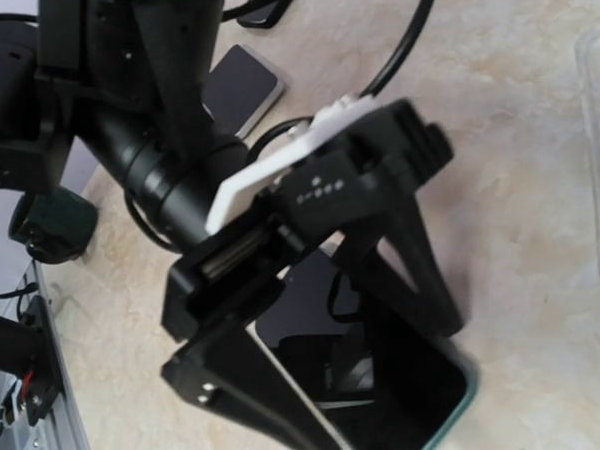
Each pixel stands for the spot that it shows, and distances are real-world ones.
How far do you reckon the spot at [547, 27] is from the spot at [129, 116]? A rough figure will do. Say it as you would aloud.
twenty-four centimetres
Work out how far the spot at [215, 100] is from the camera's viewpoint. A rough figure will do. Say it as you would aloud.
fifty-one centimetres
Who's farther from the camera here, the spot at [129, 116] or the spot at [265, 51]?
the spot at [265, 51]
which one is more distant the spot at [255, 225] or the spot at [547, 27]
the spot at [547, 27]
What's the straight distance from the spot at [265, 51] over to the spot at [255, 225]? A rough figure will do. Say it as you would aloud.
thirty-five centimetres
